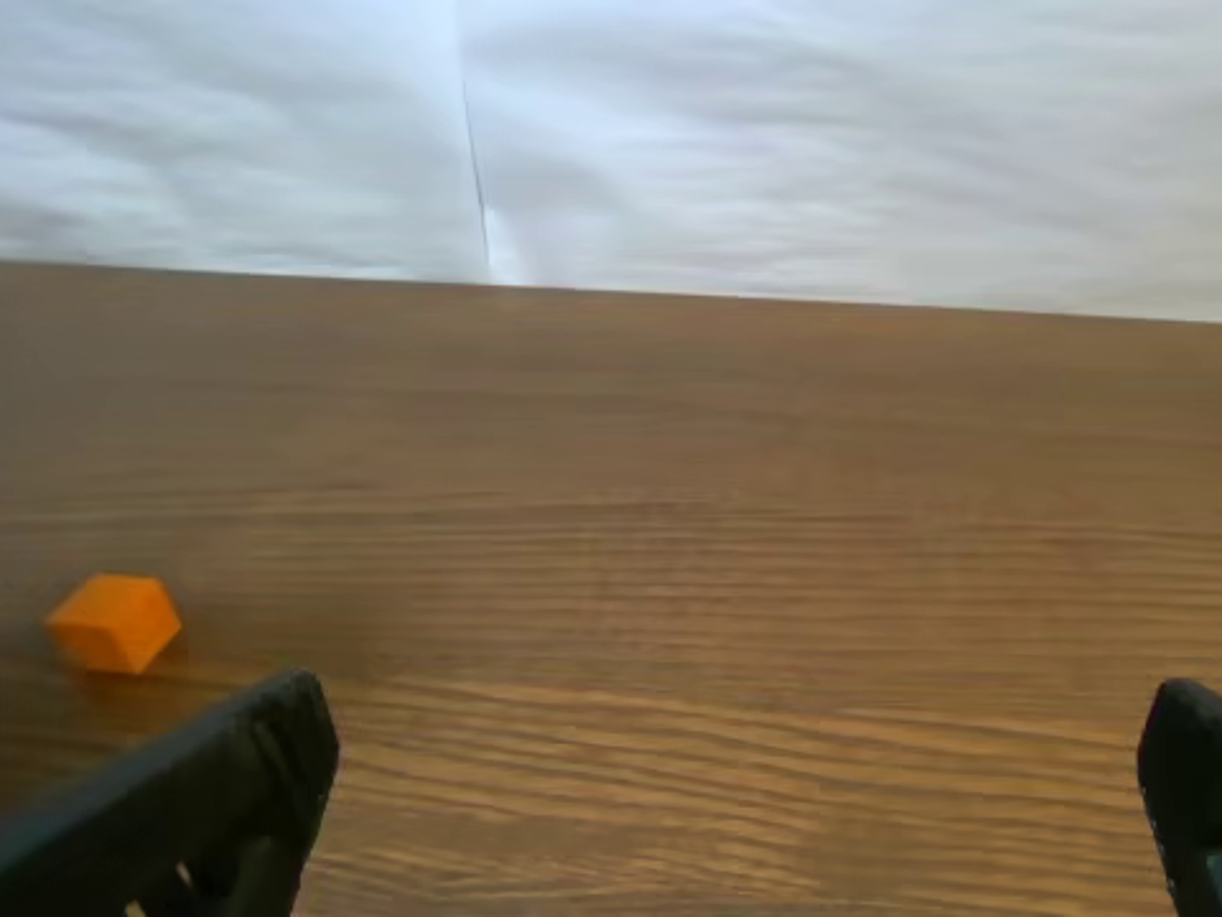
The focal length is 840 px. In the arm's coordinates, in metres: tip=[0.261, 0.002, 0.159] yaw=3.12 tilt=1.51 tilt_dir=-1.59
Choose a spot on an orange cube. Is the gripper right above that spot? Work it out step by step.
Orange cube: at (113, 625)
Spot straight below the gripper: below the image
Error right in the image ≈ -0.234 m
Error up in the image ≈ 0.159 m
Image right, in the arm's axes = (cos(yaw), sin(yaw)) = (cos(3.12), sin(3.12)) = (-1.000, 0.022)
Image up, in the arm's axes = (-sin(yaw), cos(yaw)) = (-0.022, -1.000)
Move = error right × image right + error up × image up = -0.234 × (-1.000, 0.022) + 0.159 × (-0.022, -1.000) = (0.231, -0.164) m
New position = tip + move = (0.261, 0.002) + (0.231, -0.164) = (0.492, -0.162) m
Length of the move = √(0.231² + (-0.164)²) = 0.283 m
Lined up (within 0.02 m)? 0.283 ≥ 0.02, so no
